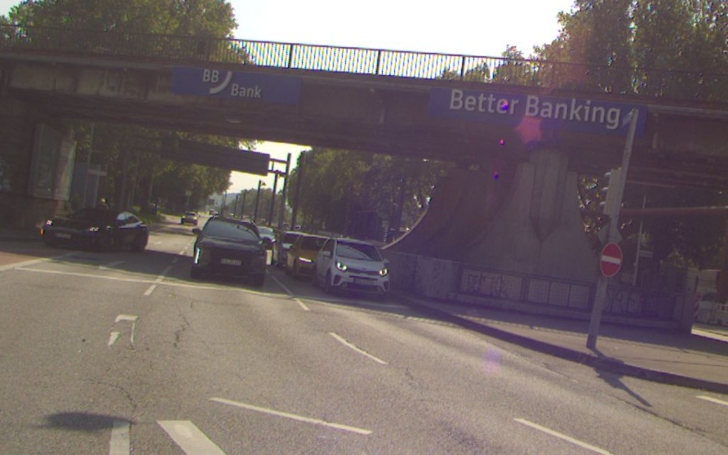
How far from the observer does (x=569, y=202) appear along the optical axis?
24.5 metres

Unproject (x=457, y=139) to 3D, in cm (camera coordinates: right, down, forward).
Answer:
(329, -293, 2783)

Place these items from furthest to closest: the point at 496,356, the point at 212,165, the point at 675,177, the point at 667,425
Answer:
1. the point at 212,165
2. the point at 675,177
3. the point at 496,356
4. the point at 667,425

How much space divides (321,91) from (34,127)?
13.1 meters

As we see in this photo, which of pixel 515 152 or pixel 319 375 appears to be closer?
pixel 319 375

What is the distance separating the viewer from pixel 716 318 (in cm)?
3732

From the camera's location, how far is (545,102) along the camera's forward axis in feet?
77.3

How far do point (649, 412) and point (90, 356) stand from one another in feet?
20.5

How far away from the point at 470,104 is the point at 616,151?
5.47 m

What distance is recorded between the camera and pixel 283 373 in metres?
8.94

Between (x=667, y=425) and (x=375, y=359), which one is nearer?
(x=667, y=425)

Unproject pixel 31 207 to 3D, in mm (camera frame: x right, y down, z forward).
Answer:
(-13508, -733, 35749)

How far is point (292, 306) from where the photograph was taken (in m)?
17.3

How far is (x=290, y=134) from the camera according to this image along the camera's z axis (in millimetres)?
37645

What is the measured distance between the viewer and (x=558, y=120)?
23388 millimetres

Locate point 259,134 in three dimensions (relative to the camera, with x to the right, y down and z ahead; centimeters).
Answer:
(-439, -385, 3609)

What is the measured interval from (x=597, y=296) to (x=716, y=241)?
101 feet

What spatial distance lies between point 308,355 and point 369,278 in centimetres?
1092

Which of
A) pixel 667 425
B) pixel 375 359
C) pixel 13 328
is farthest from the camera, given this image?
pixel 375 359

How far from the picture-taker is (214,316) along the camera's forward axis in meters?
13.8

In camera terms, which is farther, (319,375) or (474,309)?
(474,309)

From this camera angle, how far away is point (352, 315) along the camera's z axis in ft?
55.1

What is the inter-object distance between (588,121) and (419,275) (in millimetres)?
6611
